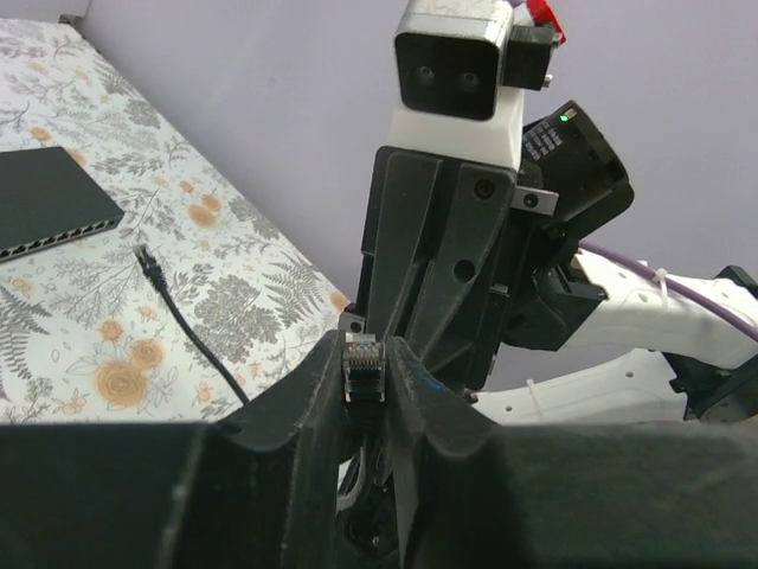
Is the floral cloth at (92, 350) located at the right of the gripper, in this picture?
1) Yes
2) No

2

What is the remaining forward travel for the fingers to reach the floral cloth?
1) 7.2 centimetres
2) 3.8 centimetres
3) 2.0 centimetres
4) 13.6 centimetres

4

